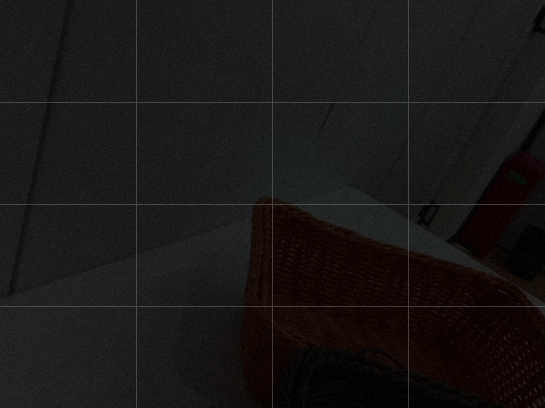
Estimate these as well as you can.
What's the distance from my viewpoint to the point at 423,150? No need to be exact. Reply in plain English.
That's 112 cm.
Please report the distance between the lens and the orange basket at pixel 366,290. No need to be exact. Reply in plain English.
53 cm or so.
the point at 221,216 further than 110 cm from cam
no
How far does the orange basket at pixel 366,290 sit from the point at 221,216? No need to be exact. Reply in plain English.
My estimate is 18 cm.
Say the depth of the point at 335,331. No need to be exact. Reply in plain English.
Roughly 51 cm.
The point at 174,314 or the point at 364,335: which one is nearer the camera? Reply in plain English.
The point at 174,314 is closer to the camera.
